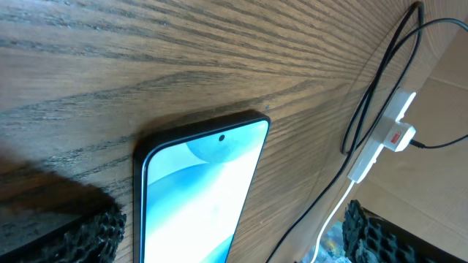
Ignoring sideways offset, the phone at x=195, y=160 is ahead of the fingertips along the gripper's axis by 1.8cm.
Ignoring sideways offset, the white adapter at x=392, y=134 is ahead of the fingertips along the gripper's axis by 31.9cm.
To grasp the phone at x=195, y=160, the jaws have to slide left.
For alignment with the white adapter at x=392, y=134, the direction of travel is right.
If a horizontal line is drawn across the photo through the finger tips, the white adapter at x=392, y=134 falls above it.
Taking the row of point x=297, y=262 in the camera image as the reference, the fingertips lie above it.
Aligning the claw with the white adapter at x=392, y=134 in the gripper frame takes 29.2cm right and 12.4cm down.
